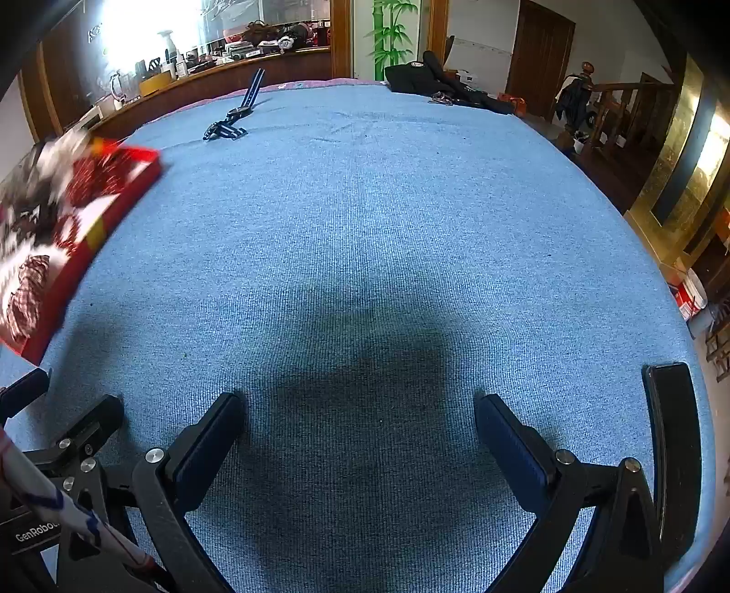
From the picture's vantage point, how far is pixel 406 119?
0.989 feet

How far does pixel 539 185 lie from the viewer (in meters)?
0.223

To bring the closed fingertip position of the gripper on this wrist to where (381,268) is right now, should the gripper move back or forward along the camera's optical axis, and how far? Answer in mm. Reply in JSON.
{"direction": "forward", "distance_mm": 26}

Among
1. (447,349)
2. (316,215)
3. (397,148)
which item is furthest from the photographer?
(397,148)

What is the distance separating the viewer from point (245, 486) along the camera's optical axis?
93 millimetres

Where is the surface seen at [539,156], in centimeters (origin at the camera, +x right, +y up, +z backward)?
(23.7, 20.9, -27.0)

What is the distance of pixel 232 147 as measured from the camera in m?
0.262

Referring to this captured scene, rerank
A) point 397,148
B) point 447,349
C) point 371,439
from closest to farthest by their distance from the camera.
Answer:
1. point 371,439
2. point 447,349
3. point 397,148

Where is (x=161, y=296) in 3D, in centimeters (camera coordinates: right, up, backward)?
(-12.6, 1.2, -14.5)

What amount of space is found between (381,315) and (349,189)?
0.378 ft

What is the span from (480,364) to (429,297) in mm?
44

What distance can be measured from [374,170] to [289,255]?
11.7cm

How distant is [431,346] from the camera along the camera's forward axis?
0.424 ft

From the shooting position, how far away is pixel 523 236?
17.5 cm

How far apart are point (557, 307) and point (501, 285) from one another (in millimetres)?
41

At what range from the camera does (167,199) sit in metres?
0.208

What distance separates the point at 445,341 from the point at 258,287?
10.3cm

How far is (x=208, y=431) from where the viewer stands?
79 mm

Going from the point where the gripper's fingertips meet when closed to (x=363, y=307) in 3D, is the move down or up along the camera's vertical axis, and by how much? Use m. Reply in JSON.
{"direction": "up", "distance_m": 0.040}

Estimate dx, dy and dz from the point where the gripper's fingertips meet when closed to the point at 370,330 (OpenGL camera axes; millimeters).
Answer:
(4, 29, -5)

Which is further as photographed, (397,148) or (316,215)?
(397,148)

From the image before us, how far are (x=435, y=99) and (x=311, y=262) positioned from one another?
1.463ft

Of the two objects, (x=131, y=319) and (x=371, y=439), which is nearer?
(x=371, y=439)

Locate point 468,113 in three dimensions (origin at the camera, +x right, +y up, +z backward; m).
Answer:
(0.180, 0.333, -0.349)

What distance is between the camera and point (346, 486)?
0.315ft

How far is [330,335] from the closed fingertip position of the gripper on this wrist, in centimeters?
3.1
